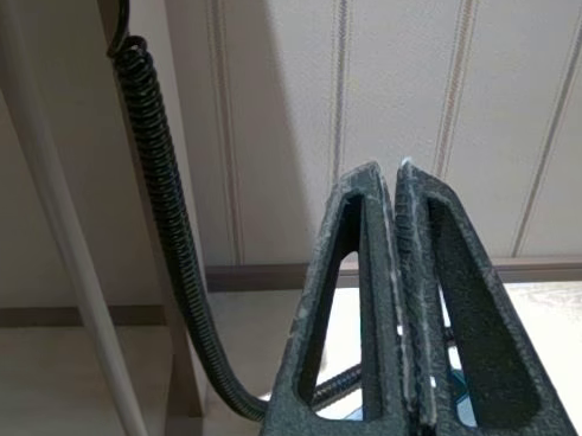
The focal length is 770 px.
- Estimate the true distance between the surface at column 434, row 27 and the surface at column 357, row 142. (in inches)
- 6.9 inches
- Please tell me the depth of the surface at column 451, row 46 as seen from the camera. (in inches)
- 30.7 inches
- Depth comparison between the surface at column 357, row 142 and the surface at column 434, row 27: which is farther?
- the surface at column 357, row 142
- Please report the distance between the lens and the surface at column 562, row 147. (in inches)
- 35.3 inches
